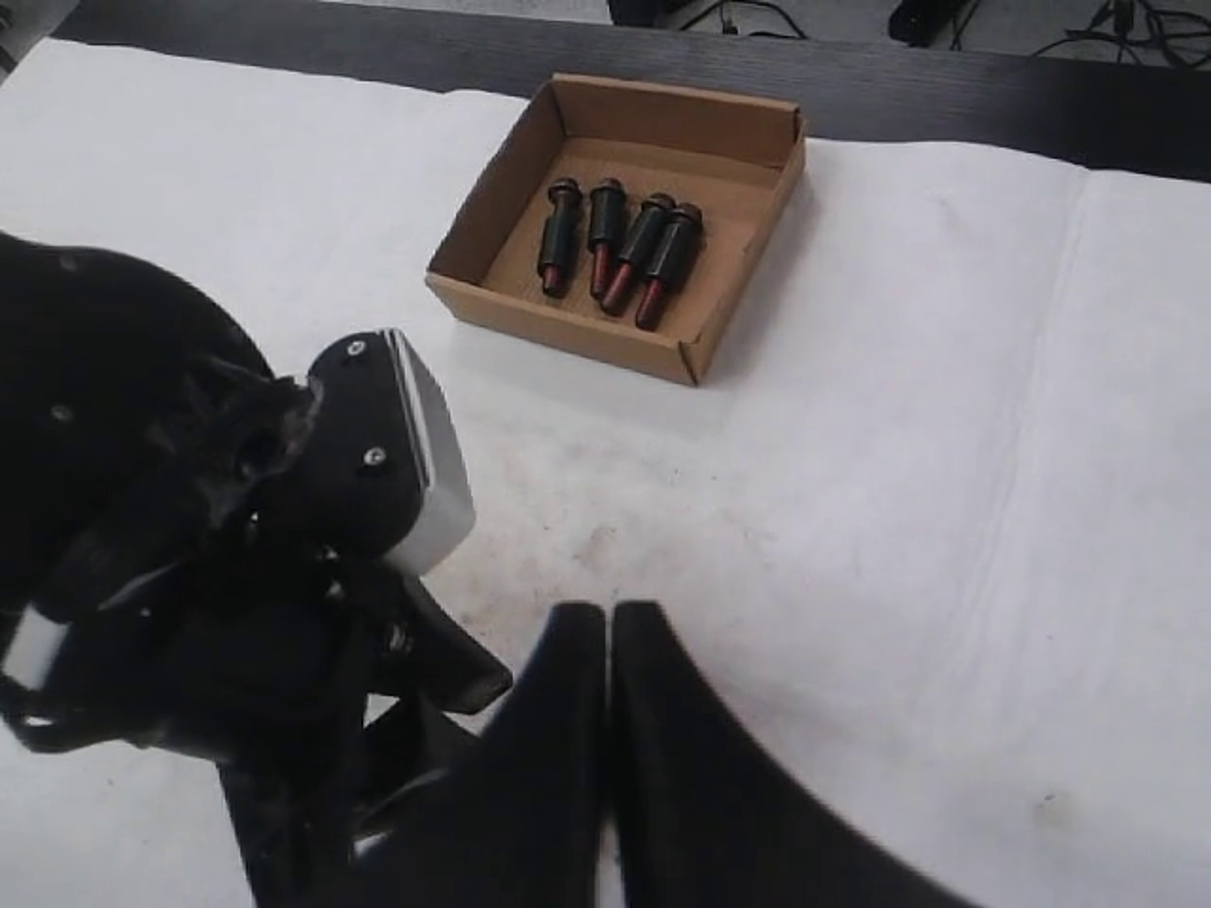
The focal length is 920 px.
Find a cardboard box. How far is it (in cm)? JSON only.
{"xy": [754, 135], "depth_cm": 50.0}
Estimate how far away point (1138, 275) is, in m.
0.428
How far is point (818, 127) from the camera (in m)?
0.524
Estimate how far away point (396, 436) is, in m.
0.217
